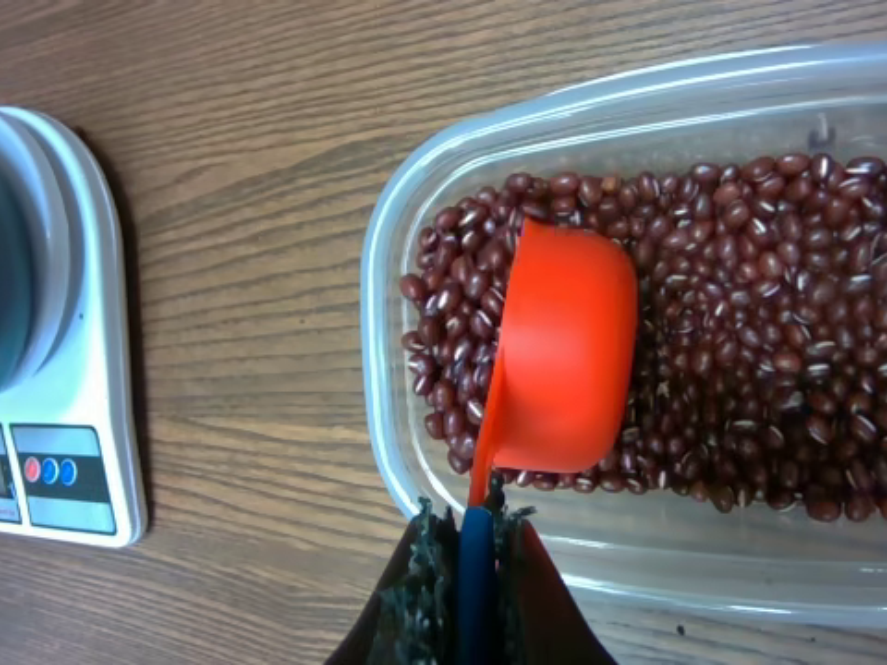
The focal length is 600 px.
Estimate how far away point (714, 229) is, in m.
0.165
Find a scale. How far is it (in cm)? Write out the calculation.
Pixel: (37, 471)
Edge pixels: (37, 113), (37, 536)
Size in the image = 536 − 113 = 423 px
Physical size ≈ 21.4 cm
Depth = focal length × physical size ÷ size in the image = 600 × 21.4 ÷ 423 = 30.4 cm
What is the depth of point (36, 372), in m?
0.282
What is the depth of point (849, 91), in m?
0.119
